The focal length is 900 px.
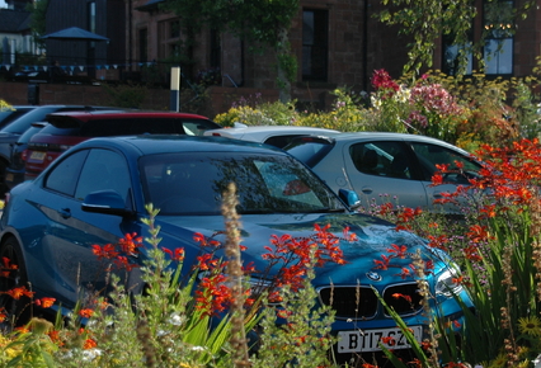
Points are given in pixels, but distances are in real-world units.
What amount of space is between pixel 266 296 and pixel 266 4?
903 inches

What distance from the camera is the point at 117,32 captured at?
1588 inches

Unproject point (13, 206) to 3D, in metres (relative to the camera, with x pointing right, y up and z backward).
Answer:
(-2.12, -0.18, -7.45)

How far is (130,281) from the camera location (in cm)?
530

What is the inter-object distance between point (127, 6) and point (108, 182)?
1270 inches

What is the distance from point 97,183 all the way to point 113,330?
383 cm

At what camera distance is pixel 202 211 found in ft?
19.3

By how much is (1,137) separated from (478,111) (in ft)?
28.4

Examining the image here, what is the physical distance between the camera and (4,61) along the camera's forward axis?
1298 inches

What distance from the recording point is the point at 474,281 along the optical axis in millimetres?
4163

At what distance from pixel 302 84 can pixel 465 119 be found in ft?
52.5

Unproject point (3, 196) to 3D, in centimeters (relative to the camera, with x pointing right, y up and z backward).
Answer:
(-491, -22, -1658)

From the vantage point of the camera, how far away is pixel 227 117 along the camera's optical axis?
2175cm

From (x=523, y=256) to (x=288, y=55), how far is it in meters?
23.3

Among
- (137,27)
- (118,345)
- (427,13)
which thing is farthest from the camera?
(137,27)

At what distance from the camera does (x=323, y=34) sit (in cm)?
3063

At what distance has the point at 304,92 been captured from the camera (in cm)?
2983

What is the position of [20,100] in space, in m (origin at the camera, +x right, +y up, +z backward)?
(-7.84, 2.61, -28.41)

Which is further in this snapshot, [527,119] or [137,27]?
[137,27]

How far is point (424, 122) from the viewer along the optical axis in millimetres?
14198

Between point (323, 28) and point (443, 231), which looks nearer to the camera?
point (443, 231)

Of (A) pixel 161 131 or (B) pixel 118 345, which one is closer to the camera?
(B) pixel 118 345

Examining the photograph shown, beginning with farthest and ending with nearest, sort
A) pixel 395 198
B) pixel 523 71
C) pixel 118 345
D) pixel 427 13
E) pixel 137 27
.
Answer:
1. pixel 137 27
2. pixel 523 71
3. pixel 427 13
4. pixel 395 198
5. pixel 118 345
